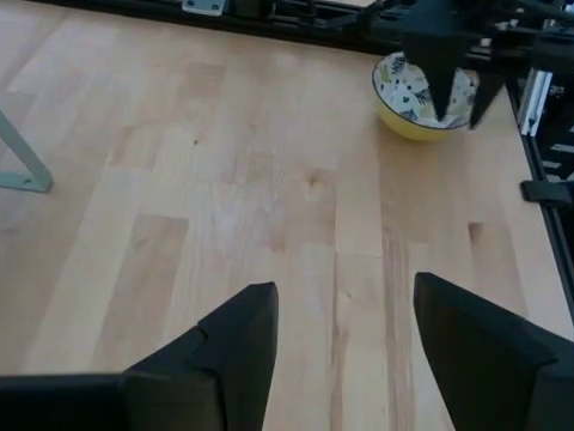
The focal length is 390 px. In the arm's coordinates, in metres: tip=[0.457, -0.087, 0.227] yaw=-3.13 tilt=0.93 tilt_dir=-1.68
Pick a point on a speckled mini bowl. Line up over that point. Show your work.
Speckled mini bowl: at (417, 92)
Spot straight below the gripper: (273, 403)
Error right in the picture ~ 0.148 m
Error up in the picture ~ 0.323 m
Picture right, in the arm's axes = (cos(yaw), sin(yaw)) = (cos(-3.13), sin(-3.13)) = (-1.000, -0.012)
Picture up, in the arm's axes = (-sin(yaw), cos(yaw)) = (0.012, -1.000)
Move = error right * picture right + error up * picture up = 0.148 * (-1.000, -0.012) + 0.323 * (0.012, -1.000) = (-0.144, -0.325) m
Target = tip + move = (0.457, -0.087) + (-0.144, -0.325) = (0.313, -0.412) m
Length of the move = sqrt((-0.144)**2 + (-0.325)**2) = 0.355 m
Lined up before moving (within 0.02 m)? 0.355 >= 0.02, so no
